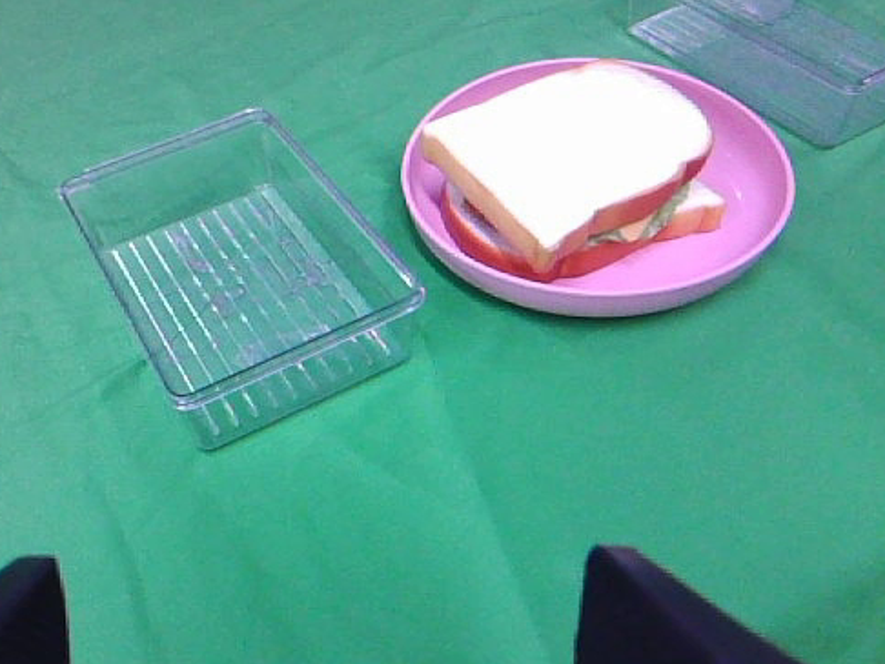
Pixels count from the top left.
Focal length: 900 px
Query: Determine whether the plate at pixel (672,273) is within 20 inches of the end-effector fingertips.
(a) Yes (b) No
Result: a
Query: Teleop check — nudging the hand 27 inches forward, would it still be short of the bread slice at pixel (570,155)?
(a) Yes (b) No
Result: b
Query: What planar move lines the claw up with the bread slice at pixel (570,155), no forward motion?
(a) 6 inches to the left, 0 inches up (b) 6 inches to the right, 0 inches up
Result: b
